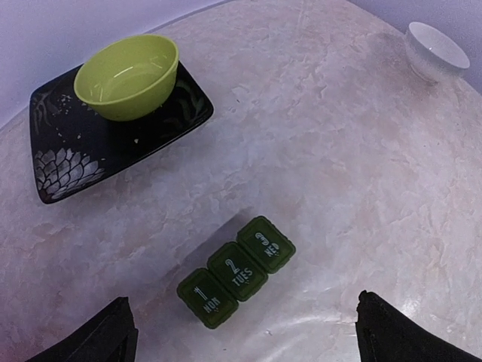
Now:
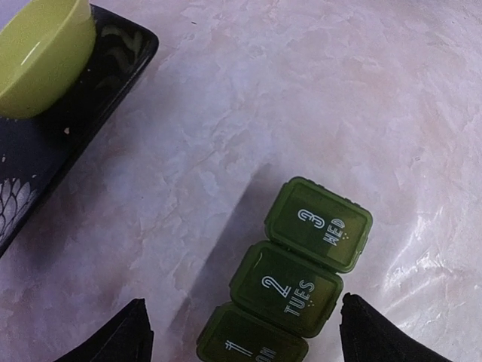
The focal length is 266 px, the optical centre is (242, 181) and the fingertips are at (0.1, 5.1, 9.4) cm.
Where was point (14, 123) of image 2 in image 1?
[93, 115]
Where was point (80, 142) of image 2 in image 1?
[143, 152]
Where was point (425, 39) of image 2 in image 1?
[391, 156]
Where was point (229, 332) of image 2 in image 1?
[199, 282]
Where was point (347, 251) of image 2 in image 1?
[275, 262]
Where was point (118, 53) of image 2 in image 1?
[184, 104]
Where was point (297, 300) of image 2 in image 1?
[240, 277]
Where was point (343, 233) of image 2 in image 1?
[276, 252]
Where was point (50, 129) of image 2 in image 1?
[123, 133]
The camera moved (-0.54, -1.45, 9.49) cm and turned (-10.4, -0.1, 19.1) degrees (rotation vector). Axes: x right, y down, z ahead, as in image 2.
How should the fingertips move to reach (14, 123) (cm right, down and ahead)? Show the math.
In image 1: (93, 115)
Lens distortion: too large to triangulate
Estimated depth ≈ 15.7 cm
Right of the camera ≈ -18.5 cm
Down from the camera ≈ -4.7 cm
Offset = (right, down, depth) - fingertips = (-18.5, -4.7, 15.7) - (0.1, 5.1, 9.4) = (-18.6, -9.8, 6.3) cm
Between the fingers? no
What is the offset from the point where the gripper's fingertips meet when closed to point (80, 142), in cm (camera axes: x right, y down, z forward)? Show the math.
In image 1: (143, 152)
Lens distortion: too large to triangulate
Estimated depth ≈ 13.8 cm
Right of the camera ≈ -9.7 cm
Down from the camera ≈ -2.3 cm
Offset = (right, down, depth) - fingertips = (-9.7, -2.3, 13.8) - (0.1, 5.1, 9.4) = (-9.8, -7.4, 4.4) cm
Between the fingers? no
